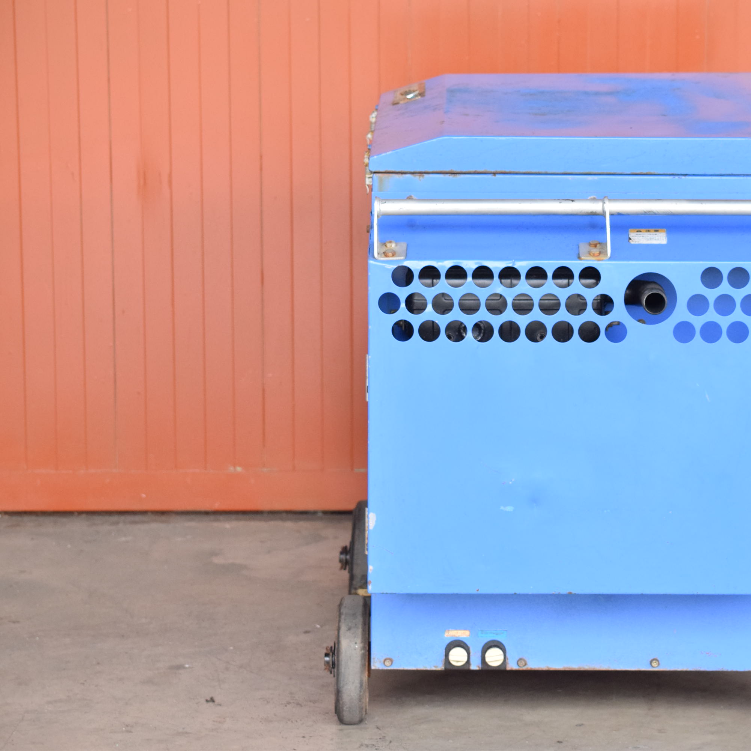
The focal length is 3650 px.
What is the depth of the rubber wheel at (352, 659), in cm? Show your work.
Edges: (352, 594), (351, 724)
Actual size ≈ 20.1 cm
Apparent size = √((352 - 351)² + (724 - 594)²) = 130 px
Depth = focal length · actual size / apparent size = 3650 · 20.1 / 130 = 564.3 cm
